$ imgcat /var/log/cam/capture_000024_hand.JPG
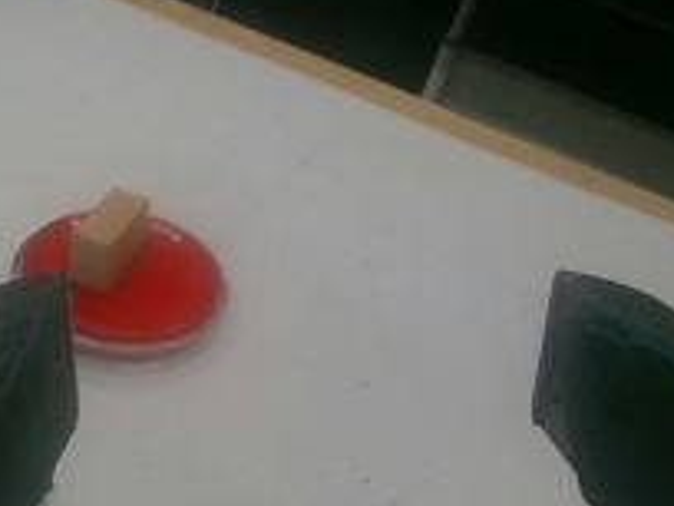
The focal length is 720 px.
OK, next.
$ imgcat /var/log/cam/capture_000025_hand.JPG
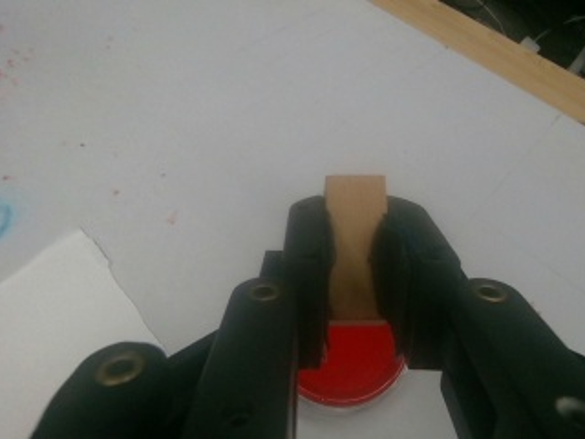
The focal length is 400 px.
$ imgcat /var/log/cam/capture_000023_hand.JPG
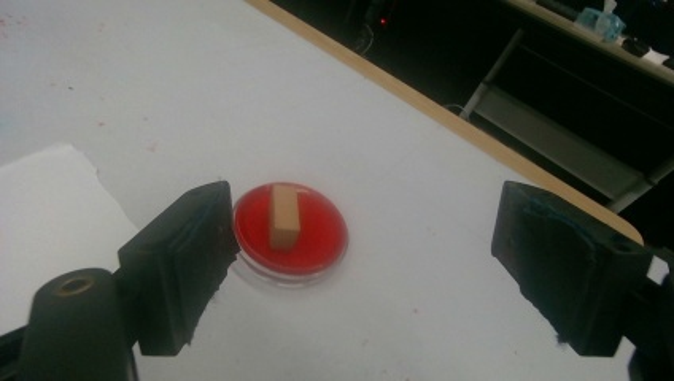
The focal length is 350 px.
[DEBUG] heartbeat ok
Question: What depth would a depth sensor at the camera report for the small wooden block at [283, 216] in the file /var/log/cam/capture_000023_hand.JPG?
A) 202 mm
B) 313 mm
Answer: A) 202 mm

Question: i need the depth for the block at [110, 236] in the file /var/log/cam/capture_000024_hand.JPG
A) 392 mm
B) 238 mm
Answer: B) 238 mm

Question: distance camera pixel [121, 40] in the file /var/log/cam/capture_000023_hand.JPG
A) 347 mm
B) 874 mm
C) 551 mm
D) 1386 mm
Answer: A) 347 mm

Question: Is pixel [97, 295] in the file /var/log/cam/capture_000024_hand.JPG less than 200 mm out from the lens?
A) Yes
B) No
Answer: B) No

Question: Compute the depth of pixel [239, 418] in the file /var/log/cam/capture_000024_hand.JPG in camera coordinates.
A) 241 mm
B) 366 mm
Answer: A) 241 mm

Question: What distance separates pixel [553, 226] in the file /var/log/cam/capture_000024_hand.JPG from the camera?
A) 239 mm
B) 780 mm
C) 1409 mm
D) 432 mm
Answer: D) 432 mm

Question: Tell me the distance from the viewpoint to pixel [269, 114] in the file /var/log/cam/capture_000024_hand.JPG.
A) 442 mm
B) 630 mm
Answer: A) 442 mm

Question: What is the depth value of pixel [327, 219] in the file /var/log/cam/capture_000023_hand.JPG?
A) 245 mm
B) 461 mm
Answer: A) 245 mm

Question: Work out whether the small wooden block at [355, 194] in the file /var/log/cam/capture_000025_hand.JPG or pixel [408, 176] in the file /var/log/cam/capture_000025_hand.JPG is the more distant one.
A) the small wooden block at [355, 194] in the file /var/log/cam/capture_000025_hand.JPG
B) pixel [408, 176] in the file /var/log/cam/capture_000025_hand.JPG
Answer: B) pixel [408, 176] in the file /var/log/cam/capture_000025_hand.JPG

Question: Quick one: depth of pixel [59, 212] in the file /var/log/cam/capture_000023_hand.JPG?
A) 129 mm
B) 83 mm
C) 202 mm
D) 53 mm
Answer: C) 202 mm

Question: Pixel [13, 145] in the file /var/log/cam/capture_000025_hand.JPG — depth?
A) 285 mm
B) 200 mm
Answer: A) 285 mm

